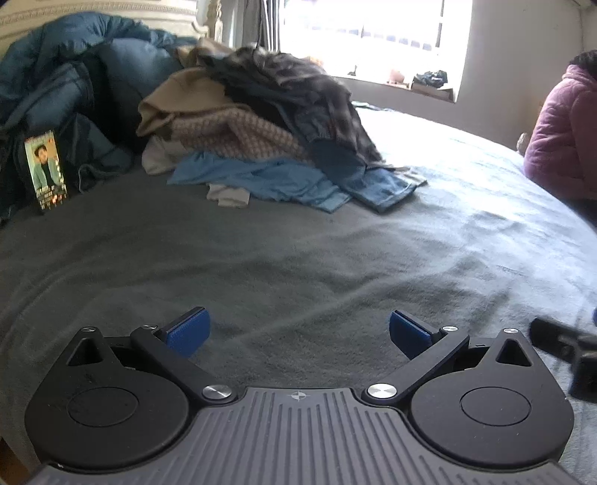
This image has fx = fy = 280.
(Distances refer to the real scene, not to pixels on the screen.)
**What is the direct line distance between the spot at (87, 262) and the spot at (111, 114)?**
16.7 inches.

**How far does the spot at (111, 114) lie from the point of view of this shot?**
18.9 inches.

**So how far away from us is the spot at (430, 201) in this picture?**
18.3 inches.

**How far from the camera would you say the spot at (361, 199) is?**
17.5 inches.

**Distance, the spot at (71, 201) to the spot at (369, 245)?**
20.0 inches.

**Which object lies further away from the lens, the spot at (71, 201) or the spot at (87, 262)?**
The spot at (71, 201).

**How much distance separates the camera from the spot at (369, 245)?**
13.4 inches.

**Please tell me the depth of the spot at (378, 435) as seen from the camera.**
1.8 inches.

